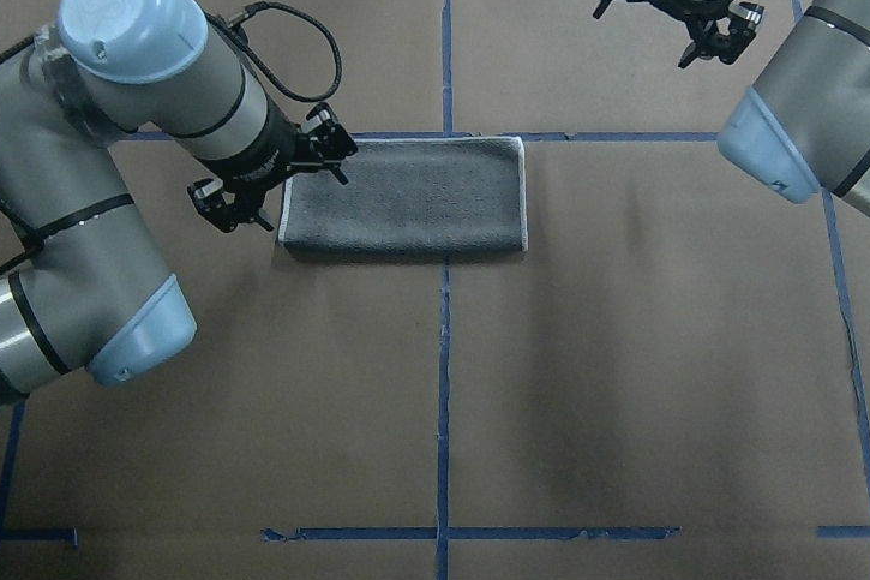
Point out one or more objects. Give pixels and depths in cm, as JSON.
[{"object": "pink towel white edge", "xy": [405, 193], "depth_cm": 86.2}]
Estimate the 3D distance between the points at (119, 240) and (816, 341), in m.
0.640
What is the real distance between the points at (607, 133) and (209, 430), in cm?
50.2
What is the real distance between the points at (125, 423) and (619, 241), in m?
0.512
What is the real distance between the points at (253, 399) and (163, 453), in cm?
9.4
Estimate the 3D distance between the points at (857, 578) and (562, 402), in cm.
29.8
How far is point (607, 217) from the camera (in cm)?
86.3
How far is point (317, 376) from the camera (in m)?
0.806
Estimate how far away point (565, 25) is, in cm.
94.8
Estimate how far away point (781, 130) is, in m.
0.534
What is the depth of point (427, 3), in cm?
95.5
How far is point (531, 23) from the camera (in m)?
0.949
